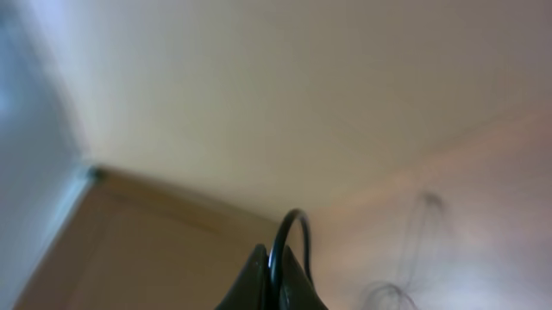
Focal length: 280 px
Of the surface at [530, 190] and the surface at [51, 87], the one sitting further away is the surface at [51, 87].
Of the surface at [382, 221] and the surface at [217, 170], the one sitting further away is the surface at [217, 170].
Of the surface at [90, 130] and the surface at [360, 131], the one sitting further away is the surface at [90, 130].
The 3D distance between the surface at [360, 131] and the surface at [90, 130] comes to 72 cm.
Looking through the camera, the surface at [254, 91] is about 50 cm away.
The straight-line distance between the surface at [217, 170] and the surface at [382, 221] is 45 cm.
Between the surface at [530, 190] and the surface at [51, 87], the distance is 91 cm.
